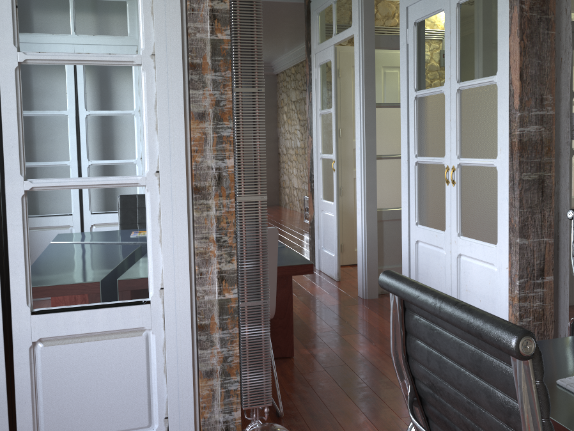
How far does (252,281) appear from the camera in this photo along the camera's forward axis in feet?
7.04

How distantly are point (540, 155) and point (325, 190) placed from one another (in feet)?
10.8

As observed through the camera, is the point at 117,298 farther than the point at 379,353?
No

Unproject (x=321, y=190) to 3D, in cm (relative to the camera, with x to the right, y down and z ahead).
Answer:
(34, -25, 564)

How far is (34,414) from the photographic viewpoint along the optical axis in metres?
2.03

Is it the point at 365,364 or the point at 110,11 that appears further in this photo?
the point at 365,364

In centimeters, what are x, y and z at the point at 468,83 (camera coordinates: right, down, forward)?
(100, -73, 307)

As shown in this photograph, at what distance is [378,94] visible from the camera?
4.65 meters

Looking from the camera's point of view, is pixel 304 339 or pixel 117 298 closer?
pixel 117 298

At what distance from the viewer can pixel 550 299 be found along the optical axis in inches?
95.4

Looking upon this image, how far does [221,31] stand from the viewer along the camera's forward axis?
2020mm

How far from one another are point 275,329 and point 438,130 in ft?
5.13

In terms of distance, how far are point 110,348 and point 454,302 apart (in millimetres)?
1512

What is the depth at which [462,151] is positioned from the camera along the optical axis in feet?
10.5

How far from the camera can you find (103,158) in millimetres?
2001

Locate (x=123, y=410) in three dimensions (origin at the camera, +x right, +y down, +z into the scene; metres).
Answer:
(-0.60, 0.71, 2.12)

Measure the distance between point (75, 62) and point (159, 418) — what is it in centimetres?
132

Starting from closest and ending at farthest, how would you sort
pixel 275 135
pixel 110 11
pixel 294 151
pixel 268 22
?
pixel 110 11, pixel 268 22, pixel 294 151, pixel 275 135

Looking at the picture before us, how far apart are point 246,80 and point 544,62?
1.25 m

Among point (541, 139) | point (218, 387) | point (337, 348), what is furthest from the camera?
point (337, 348)

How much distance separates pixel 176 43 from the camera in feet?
6.55

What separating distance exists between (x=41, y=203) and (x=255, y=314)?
86 centimetres

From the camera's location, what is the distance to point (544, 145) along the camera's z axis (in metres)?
2.34
